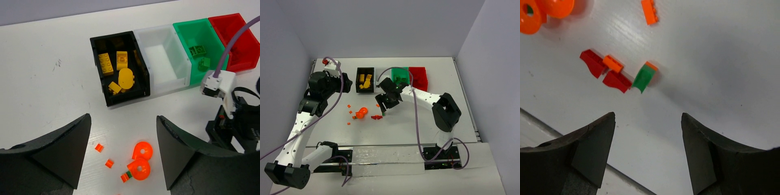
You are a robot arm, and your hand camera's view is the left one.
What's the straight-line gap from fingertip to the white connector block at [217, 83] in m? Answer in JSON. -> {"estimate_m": 0.172}
